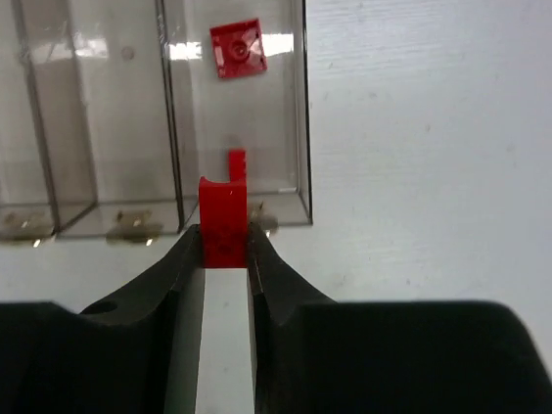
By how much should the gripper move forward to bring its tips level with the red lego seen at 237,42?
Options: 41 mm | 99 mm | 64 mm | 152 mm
152 mm
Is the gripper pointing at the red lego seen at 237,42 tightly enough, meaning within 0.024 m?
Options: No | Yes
Yes
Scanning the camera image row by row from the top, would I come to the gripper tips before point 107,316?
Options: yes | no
yes
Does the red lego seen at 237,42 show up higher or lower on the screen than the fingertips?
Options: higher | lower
higher
